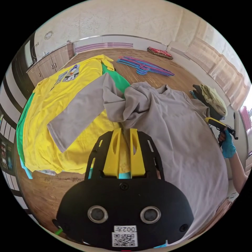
Straight-line distance, pixel column 108, row 86 to pixel column 179, row 130? Answer in cm. Use a full sentence. Answer: Pixel column 108, row 86 and pixel column 179, row 130 sit about 28.3cm from each other.
Straight-line distance, pixel column 84, row 136 to pixel column 78, row 102? Answer in cm. Use a full sentence. Answer: Pixel column 84, row 136 and pixel column 78, row 102 sit about 11.8cm from each other.
Straight-line distance, pixel column 153, row 134 to pixel column 120, row 61? Answer in cm. Use a full sentence. Answer: Pixel column 153, row 134 and pixel column 120, row 61 sit about 71.9cm from each other.
How much farther off is pixel column 120, row 61 than pixel column 166, row 116? Answer in cm. Use a full sentence. Answer: Pixel column 120, row 61 sits deeper in the scene than pixel column 166, row 116, by 26.6cm.
pixel column 84, row 136 or pixel column 179, row 130 nearer to camera
Use a full sentence. Answer: In the comparison between pixel column 84, row 136 and pixel column 179, row 130, the closer to the camera is pixel column 84, row 136.
So how far away from us is pixel column 153, row 134 in this picture? Answer in cm. Use a full sentence. Answer: The camera is separated from pixel column 153, row 134 by 18.9cm.
How far away from the viewer does pixel column 78, row 102 sit? Answer in cm. Use a full sentence. Answer: From the lens, pixel column 78, row 102 is about 20.2cm away.
Depth to pixel column 108, row 86, please. Answer in cm. Use a full sentence. Answer: In this image, the depth of pixel column 108, row 86 is roughly 20.0cm.
